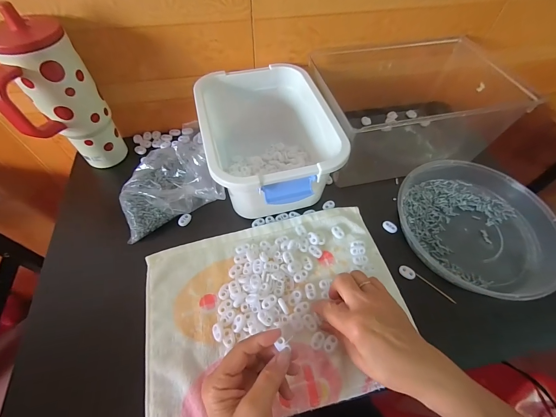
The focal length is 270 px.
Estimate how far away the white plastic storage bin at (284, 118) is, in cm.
43.6
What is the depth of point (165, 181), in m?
0.379
